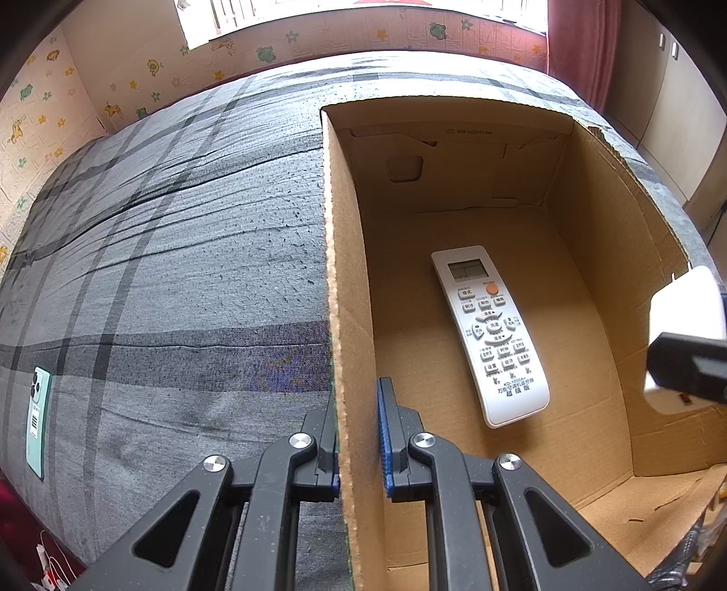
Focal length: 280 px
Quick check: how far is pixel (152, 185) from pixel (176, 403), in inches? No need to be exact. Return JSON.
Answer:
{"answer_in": 16}
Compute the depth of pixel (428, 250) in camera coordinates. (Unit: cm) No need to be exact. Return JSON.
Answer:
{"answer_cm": 22}
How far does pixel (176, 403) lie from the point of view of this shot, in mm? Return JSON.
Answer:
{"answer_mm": 184}
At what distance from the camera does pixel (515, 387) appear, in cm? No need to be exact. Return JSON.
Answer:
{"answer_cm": 15}
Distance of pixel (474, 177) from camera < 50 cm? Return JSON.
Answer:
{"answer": true}
